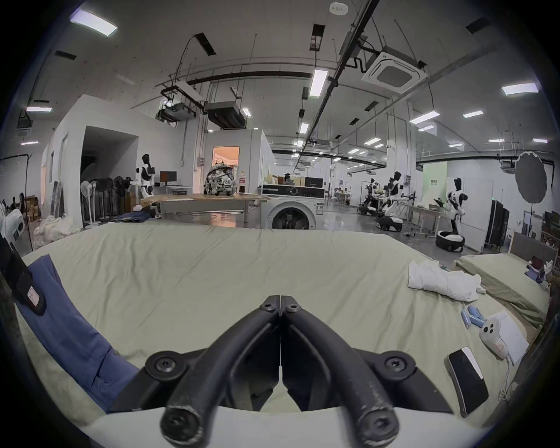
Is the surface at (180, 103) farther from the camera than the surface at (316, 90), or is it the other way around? surface at (180, 103)
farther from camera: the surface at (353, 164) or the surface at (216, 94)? surface at (353, 164)
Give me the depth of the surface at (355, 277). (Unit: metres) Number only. 0.5
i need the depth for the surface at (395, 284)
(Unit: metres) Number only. 0.4
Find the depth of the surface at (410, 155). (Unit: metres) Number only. 4.9
